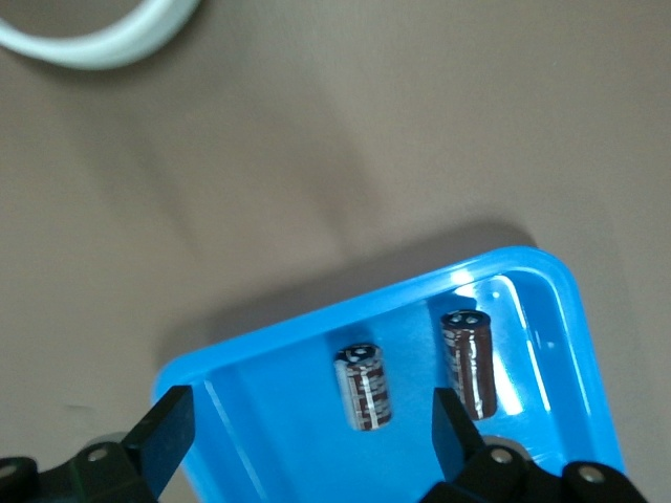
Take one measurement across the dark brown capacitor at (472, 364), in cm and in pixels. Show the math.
True size ≈ 2.6 cm
Edge pixels: (448, 366), (492, 363)
Apparent size = √((492 − 448)² + (366 − 363)²) = 44 px
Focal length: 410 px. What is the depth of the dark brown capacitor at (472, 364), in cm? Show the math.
Depth = focal length × true size ÷ apparent size = 410 × 2.6 ÷ 44 = 24.2 cm
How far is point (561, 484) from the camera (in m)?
0.10
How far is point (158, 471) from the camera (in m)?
0.12
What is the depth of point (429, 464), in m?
0.29
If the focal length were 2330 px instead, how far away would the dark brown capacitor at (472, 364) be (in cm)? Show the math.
Depth = focal length × true size ÷ apparent size = 2330 × 2.6 ÷ 44 = 137.7 cm
